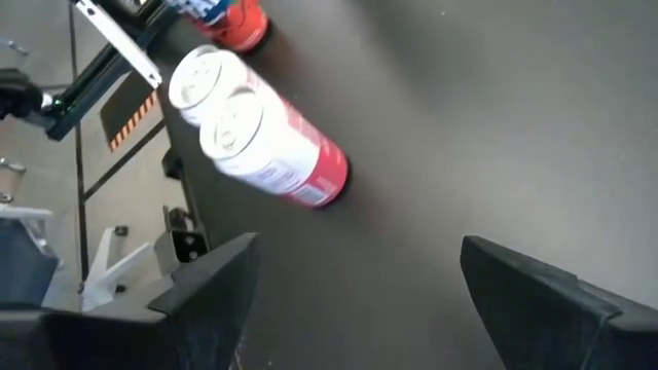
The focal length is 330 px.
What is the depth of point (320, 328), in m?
0.283
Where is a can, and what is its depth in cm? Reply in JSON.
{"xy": [265, 148], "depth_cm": 21.9}
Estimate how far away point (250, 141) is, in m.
0.214
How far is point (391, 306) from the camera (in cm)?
26.0
